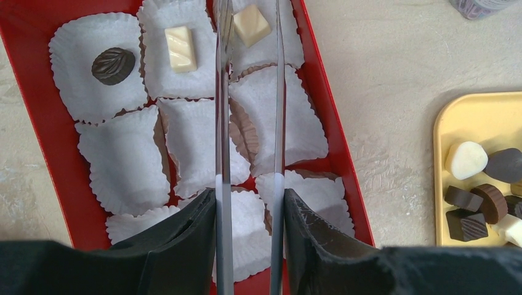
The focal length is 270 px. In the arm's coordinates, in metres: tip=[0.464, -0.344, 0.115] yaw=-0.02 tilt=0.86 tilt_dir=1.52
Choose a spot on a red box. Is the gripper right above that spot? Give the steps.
Red box: pixel (333, 122)
Where the gripper would land: (252, 182)
Error right in the picture ≈ 0.058 m
Error up in the picture ≈ 0.046 m
Picture right, in the arm's axes = (cos(yaw), sin(yaw)) = (cos(-0.02), sin(-0.02)) = (1.000, -0.020)
Picture up, in the arm's axes = (-sin(yaw), cos(yaw)) = (0.020, 1.000)
Move = error right * picture right + error up * picture up = 0.058 * (1.000, -0.020) + 0.046 * (0.020, 1.000) = (0.059, 0.045) m
Goal = tip + move = (0.464, -0.344) + (0.059, 0.045) = (0.523, -0.299) m
Length of the move = sqrt(0.059^2 + 0.045^2) = 0.074 m
Lined up (within 0.02 m)? 0.074 >= 0.02, so no
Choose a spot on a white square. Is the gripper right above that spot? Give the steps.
White square: pixel (251, 24)
Where the gripper would land: (252, 182)
Error right in the picture ≈ -0.002 m
Error up in the picture ≈ 0.132 m
Picture right, in the arm's axes = (cos(yaw), sin(yaw)) = (cos(-0.02), sin(-0.02)) = (1.000, -0.020)
Picture up, in the arm's axes = (-sin(yaw), cos(yaw)) = (0.020, 1.000)
Move = error right * picture right + error up * picture up = -0.002 * (1.000, -0.020) + 0.132 * (0.020, 1.000) = (0.001, 0.132) m
Goal = tip + move = (0.464, -0.344) + (0.001, 0.132) = (0.465, -0.212) m
Length of the move = sqrt(0.001^2 + 0.132^2) = 0.132 m
Lined up (within 0.02 m)? 0.132 >= 0.02, so no
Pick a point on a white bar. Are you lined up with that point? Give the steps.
White bar: pixel (181, 48)
Where the gripper would land: (252, 182)
Error right in the picture ≈ -0.058 m
Error up in the picture ≈ 0.110 m
Picture right, in the arm's axes = (cos(yaw), sin(yaw)) = (cos(-0.02), sin(-0.02)) = (1.000, -0.020)
Picture up, in the arm's axes = (-sin(yaw), cos(yaw)) = (0.020, 1.000)
Move = error right * picture right + error up * picture up = -0.058 * (1.000, -0.020) + 0.110 * (0.020, 1.000) = (-0.056, 0.111) m
Goal = tip + move = (0.464, -0.344) + (-0.056, 0.111) = (0.408, -0.233) m
Length of the move = sqrt((-0.056)^2 + 0.111^2) = 0.124 m
Lined up (within 0.02 m)? 0.124 >= 0.02, so no
